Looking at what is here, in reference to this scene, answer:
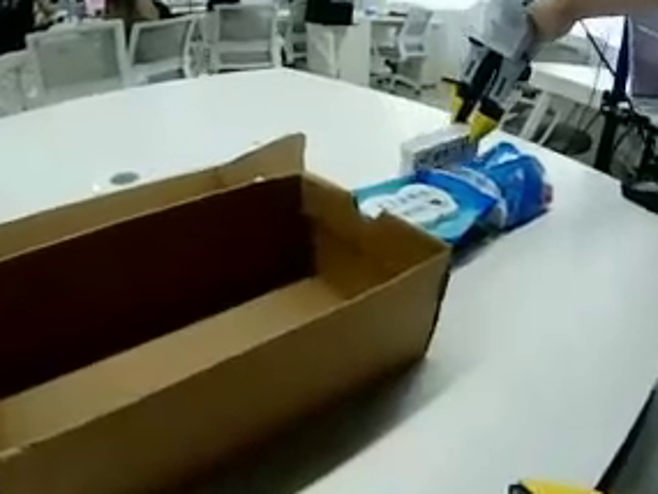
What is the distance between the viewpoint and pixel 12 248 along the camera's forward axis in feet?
1.24

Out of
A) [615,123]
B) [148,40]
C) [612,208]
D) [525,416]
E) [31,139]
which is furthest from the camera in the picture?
[148,40]

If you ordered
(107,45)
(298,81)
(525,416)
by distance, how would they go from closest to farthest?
(525,416) < (298,81) < (107,45)

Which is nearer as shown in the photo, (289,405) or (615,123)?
(289,405)

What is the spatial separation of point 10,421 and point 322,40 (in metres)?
3.73

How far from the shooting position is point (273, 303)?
38.2cm

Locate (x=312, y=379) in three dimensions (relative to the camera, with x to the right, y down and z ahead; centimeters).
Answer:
(-0.8, 7.0, 25.3)

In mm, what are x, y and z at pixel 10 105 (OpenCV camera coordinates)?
(-1711, -819, 2187)

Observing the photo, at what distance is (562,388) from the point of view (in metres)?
0.32

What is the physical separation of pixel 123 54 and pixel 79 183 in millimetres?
1697

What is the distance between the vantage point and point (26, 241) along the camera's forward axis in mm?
388

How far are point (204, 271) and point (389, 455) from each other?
191mm

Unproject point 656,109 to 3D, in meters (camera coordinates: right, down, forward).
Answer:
(0.724, -0.303, 0.860)

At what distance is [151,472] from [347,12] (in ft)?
12.30

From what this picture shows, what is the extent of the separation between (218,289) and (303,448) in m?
0.15

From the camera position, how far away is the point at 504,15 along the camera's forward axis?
469 millimetres

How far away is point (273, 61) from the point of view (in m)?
3.38

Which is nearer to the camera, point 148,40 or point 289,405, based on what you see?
point 289,405

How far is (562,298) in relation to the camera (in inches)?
16.74

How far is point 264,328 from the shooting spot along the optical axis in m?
0.35

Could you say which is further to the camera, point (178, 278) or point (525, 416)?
point (178, 278)

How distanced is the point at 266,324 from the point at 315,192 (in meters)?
0.11

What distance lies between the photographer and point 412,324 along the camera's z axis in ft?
1.00
